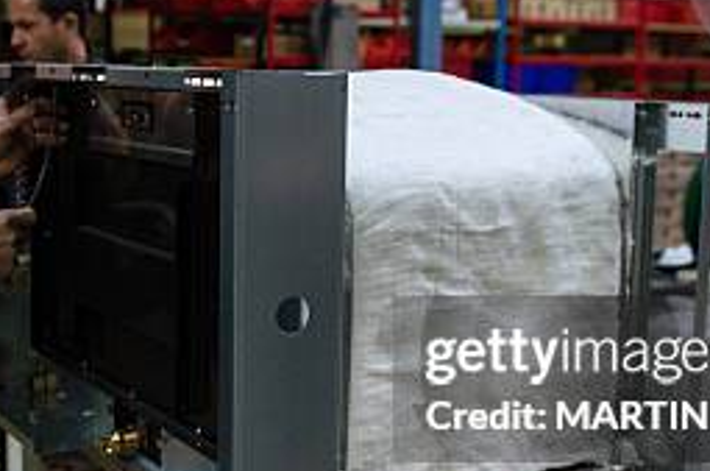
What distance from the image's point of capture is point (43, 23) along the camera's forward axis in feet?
10.9

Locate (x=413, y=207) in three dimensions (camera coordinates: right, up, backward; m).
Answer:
(0.06, 0.03, -1.20)

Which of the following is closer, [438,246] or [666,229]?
[438,246]

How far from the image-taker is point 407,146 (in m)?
1.26

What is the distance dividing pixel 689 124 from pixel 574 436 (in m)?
0.37

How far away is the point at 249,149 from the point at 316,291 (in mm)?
155

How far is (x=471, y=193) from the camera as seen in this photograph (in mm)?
1241

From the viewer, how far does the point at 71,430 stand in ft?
5.82

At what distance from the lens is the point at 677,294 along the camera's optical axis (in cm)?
307

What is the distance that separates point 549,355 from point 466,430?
5.1 inches

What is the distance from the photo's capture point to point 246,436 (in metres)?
1.09

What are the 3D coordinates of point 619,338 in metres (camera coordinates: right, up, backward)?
(0.30, -0.12, -1.39)

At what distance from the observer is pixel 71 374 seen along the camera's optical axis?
166 cm

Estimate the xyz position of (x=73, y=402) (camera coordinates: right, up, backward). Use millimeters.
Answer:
(-440, -262, -1831)

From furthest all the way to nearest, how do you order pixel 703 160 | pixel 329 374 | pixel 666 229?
pixel 666 229
pixel 703 160
pixel 329 374

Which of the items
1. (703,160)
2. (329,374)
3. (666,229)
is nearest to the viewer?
(329,374)

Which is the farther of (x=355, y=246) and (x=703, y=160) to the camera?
(x=703, y=160)

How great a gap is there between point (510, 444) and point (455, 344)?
0.50ft

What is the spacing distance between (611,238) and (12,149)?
0.89 m

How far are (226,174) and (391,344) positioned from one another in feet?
0.89

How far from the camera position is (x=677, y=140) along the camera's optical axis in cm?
135

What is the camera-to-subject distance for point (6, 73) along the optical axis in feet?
5.52
